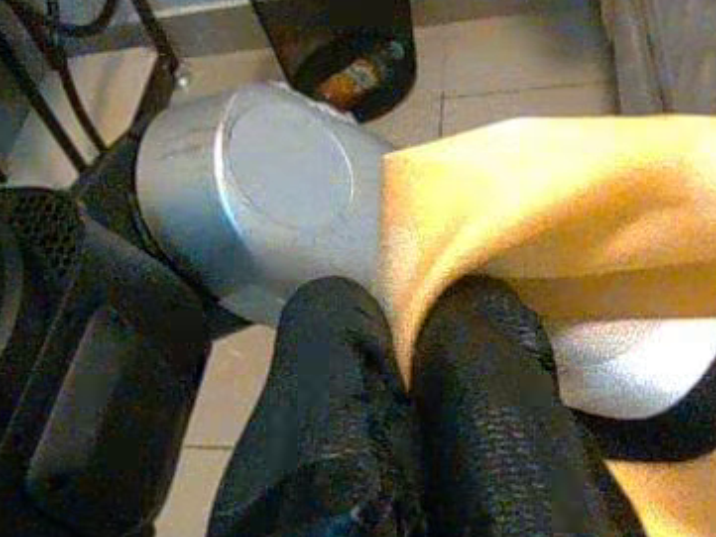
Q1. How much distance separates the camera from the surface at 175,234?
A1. approx. 0.230 m

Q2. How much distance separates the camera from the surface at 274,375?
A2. approx. 0.077 m

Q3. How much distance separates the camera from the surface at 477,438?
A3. approx. 0.064 m

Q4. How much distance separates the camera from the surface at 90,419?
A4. approx. 0.149 m

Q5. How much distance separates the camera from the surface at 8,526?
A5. approx. 0.133 m

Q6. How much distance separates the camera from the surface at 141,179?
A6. approx. 0.235 m

